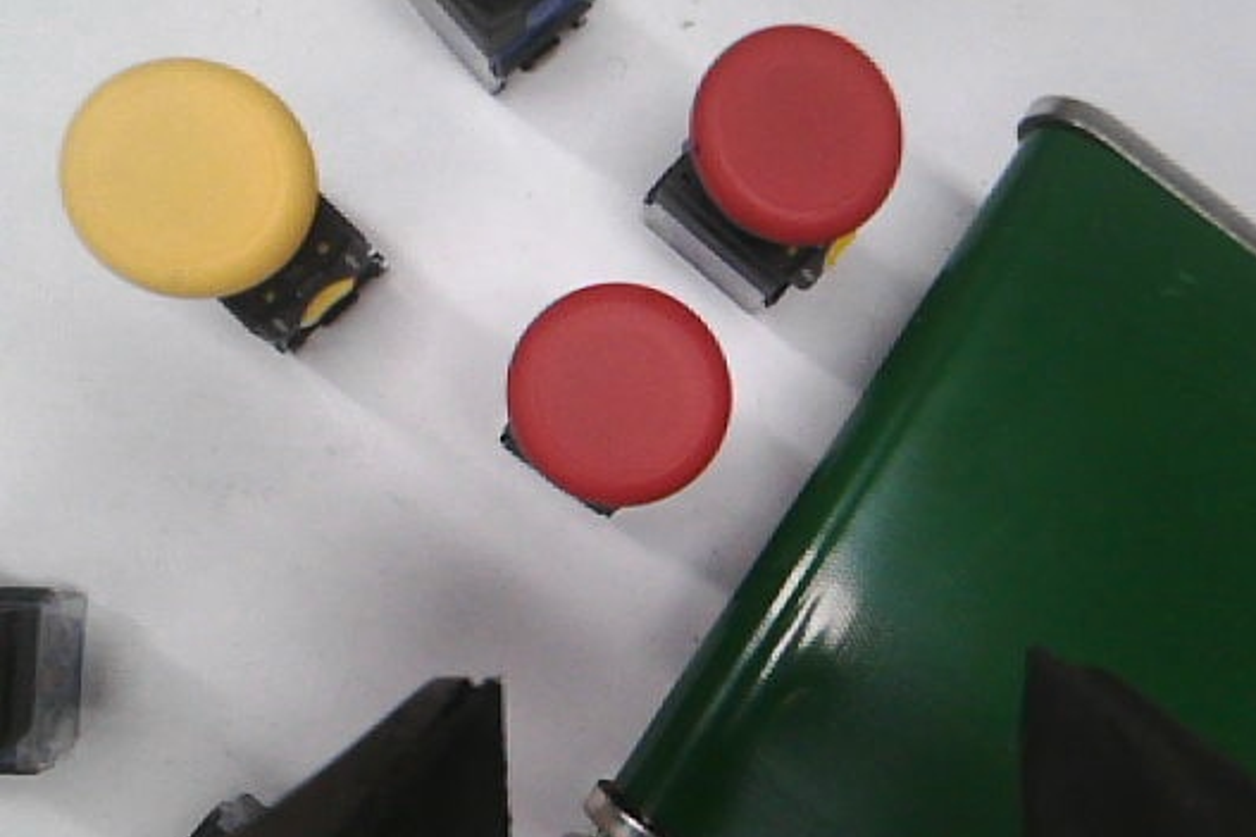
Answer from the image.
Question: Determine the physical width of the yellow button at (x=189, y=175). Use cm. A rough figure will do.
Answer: 4 cm

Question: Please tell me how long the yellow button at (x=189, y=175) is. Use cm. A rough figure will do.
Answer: 6 cm

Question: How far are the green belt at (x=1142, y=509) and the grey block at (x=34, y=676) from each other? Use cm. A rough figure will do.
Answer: 22 cm

